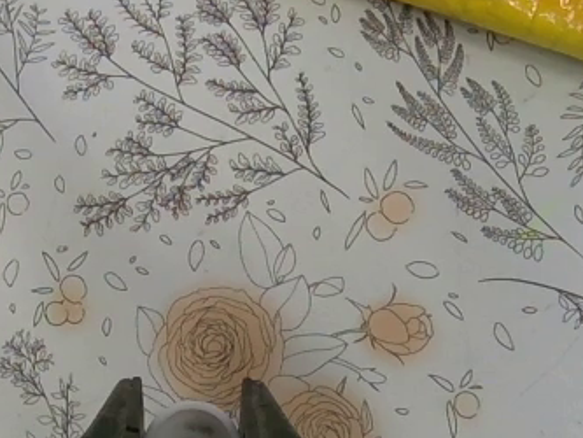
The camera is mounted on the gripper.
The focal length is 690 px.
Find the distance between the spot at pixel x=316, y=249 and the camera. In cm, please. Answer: 22.1 cm
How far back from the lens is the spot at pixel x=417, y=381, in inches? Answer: 8.2 in
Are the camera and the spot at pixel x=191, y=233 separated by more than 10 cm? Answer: yes
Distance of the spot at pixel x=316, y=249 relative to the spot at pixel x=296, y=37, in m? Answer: 0.074 m
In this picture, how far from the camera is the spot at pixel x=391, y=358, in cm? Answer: 21.1 cm
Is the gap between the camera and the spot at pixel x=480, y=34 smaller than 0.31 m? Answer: yes
